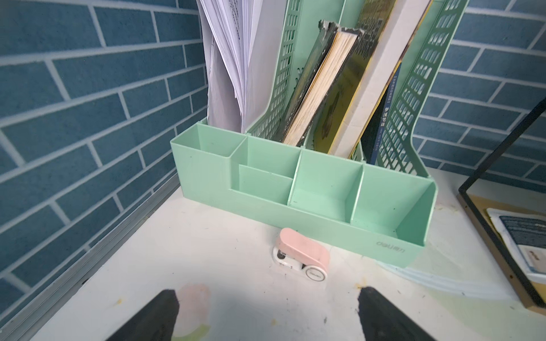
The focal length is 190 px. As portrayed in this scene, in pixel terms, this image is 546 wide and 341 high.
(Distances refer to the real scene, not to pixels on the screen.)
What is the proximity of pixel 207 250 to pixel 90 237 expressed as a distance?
0.182 meters

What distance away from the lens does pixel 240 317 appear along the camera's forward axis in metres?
0.187

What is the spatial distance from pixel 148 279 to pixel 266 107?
291mm

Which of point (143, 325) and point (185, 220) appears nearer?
point (143, 325)

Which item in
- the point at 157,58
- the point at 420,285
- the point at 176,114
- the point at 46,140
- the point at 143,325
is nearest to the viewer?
the point at 143,325

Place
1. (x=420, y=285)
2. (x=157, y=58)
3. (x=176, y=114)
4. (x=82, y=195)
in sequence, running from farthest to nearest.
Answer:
(x=176, y=114)
(x=157, y=58)
(x=82, y=195)
(x=420, y=285)

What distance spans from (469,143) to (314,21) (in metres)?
0.414

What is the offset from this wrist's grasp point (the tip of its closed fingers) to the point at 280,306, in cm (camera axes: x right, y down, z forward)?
(1.4, 6.9, 10.2)

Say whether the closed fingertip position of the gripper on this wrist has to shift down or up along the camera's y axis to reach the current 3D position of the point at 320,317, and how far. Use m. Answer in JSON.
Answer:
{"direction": "down", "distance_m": 0.077}

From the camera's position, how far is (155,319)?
0.074 metres

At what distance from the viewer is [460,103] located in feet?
1.264

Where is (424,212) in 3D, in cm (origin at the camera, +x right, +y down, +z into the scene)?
(19.1, 3.4, 23.2)

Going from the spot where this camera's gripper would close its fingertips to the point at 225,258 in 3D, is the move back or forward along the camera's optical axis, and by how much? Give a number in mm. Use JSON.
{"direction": "forward", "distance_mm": 135}

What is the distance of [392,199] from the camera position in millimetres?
258

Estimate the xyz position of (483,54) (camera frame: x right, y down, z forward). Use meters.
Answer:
(0.381, -0.213, 0.338)

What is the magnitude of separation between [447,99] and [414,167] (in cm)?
24.1

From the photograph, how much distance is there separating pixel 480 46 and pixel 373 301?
493 mm

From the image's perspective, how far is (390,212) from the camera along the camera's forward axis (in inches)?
10.65

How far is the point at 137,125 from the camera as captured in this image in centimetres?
30.0

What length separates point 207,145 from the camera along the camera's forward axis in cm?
30.7

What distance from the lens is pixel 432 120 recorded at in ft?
1.364

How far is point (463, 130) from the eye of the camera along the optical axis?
0.408 metres

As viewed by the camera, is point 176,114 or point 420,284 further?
point 176,114

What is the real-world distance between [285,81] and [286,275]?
1.188 feet

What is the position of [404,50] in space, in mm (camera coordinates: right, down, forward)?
(162, -146, 225)

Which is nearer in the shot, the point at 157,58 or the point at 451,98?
the point at 157,58

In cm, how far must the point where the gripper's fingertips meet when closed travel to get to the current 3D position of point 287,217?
16.1
